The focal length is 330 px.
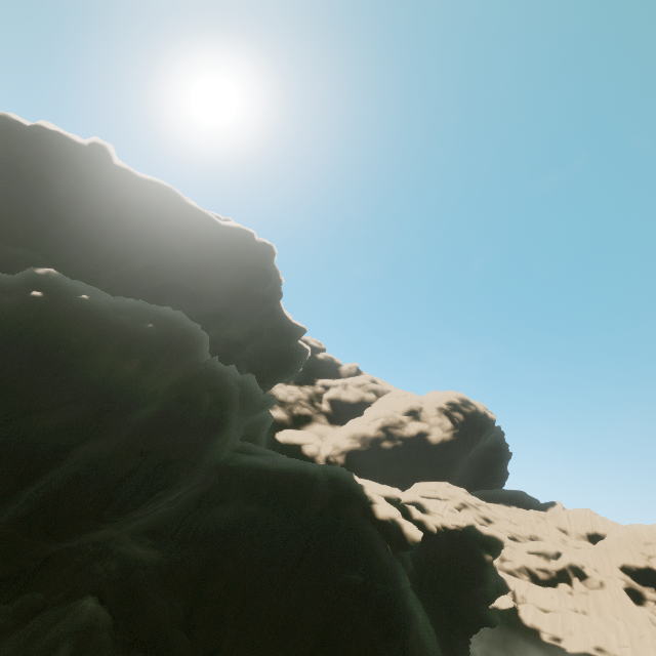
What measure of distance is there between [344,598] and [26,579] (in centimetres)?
1472

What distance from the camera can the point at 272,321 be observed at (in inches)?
1901

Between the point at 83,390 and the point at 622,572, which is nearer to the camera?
the point at 83,390

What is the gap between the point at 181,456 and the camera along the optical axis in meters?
15.7

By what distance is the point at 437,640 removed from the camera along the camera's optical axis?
22.1 metres

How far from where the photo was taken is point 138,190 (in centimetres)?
3403

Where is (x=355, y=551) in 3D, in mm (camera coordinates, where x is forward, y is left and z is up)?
(18625, -1542, -12717)

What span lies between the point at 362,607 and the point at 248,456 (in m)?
10.5

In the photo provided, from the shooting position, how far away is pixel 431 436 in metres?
74.5

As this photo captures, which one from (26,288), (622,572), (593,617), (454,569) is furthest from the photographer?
(622,572)

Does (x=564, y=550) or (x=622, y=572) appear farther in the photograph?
(x=564, y=550)

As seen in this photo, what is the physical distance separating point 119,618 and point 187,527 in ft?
14.5

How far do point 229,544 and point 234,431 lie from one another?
6.46 meters

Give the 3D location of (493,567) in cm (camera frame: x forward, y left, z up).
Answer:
(2930, -1479, -2138)

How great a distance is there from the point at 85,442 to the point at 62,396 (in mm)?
2494

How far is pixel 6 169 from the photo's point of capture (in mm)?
28938

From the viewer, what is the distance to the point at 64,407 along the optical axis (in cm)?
1416

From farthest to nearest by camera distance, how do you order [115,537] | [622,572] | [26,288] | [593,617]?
1. [622,572]
2. [593,617]
3. [115,537]
4. [26,288]

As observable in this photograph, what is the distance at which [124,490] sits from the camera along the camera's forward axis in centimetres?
1386

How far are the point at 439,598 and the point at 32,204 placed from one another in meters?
47.0

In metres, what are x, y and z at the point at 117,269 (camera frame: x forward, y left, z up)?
(30.98, 19.90, 5.57)

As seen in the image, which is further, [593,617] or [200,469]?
[593,617]

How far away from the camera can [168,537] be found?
17219 millimetres
